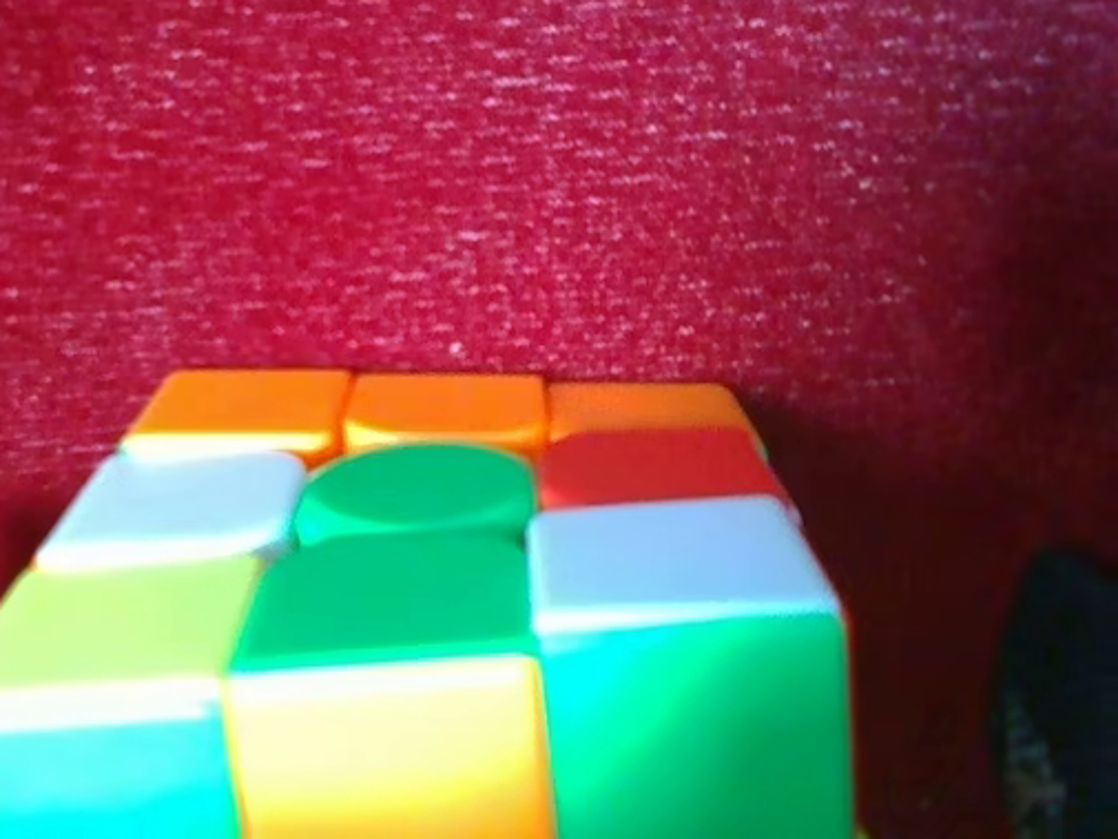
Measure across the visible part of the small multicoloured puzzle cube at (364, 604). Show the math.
Physical size ≈ 5.3 cm
Edges: (1, 604), (840, 604)
Size in pixels = 840 − 1 = 839 px
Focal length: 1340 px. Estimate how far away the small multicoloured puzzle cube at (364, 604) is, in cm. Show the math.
Depth = focal length × physical size ÷ size in pixels = 1340 × 5.3 ÷ 839 = 8.5 cm
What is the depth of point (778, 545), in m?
0.085
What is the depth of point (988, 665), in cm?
13.9
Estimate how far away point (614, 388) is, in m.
0.127
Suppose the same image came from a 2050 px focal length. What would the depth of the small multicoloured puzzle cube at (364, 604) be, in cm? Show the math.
Depth = focal length × physical size ÷ size in pixels = 2050 × 5.3 ÷ 839 = 12.9 cm
